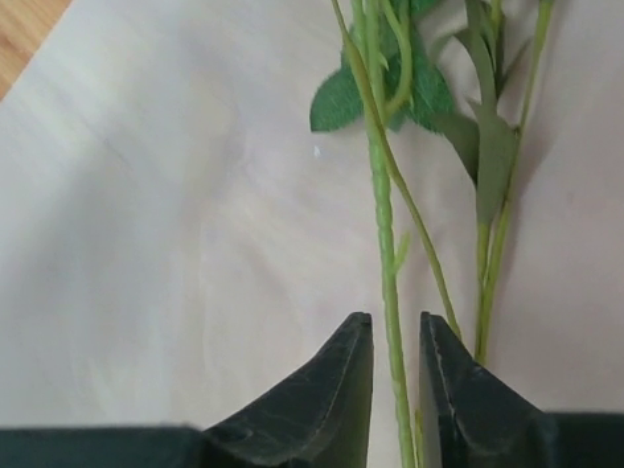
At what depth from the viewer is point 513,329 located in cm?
17.7

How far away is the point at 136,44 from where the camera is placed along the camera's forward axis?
26.9 centimetres

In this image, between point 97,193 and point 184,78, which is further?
point 97,193

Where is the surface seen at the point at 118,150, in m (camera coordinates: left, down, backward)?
(0.085, -0.037, -0.270)

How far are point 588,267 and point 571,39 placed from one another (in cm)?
7.4

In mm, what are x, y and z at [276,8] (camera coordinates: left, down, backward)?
(13, -89, -232)

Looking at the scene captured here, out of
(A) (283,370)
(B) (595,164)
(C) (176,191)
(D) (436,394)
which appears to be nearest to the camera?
(D) (436,394)

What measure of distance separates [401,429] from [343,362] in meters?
0.096

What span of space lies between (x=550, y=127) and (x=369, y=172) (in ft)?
0.213

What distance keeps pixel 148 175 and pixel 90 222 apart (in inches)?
1.55

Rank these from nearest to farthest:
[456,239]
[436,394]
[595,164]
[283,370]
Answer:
[436,394], [595,164], [456,239], [283,370]

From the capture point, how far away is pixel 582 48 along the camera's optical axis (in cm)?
17.2

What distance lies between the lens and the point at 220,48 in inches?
9.66

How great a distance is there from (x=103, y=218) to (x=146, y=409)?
8.7 cm

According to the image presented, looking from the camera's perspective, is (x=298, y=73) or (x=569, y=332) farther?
(x=298, y=73)

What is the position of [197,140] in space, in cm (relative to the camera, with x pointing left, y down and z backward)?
(4.6, -3.9, -24.8)

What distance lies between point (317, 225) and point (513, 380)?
9.0cm

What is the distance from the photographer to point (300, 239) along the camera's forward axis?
0.220 m

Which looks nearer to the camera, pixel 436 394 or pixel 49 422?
pixel 436 394

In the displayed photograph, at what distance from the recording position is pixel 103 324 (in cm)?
26.8

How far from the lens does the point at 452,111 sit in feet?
0.612

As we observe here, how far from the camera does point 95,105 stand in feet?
0.917

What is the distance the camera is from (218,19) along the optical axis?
0.247m
